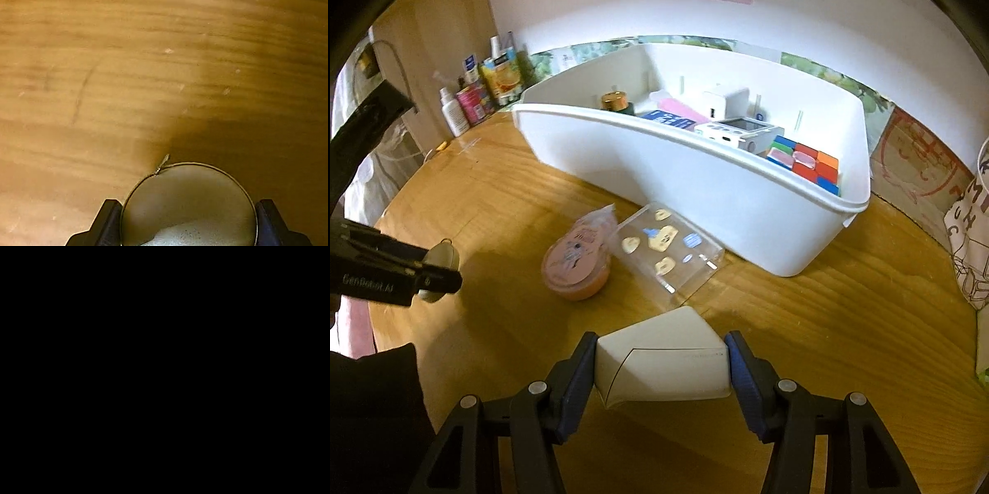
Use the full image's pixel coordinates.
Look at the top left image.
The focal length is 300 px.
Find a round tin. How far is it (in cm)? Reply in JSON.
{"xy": [188, 234], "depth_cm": 10.1}
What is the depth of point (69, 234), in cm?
14.6
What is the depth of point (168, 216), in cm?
10.2
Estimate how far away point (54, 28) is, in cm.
15.9
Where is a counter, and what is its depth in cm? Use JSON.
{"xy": [39, 57], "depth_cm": 15.7}
